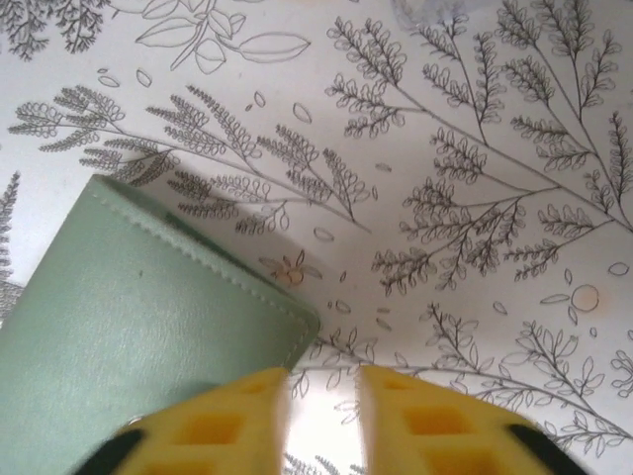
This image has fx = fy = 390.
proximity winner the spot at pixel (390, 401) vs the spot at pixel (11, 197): The spot at pixel (390, 401)
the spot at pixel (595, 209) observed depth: 0.12 meters
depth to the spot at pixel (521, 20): 0.11 meters
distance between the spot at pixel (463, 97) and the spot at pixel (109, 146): 0.11 meters
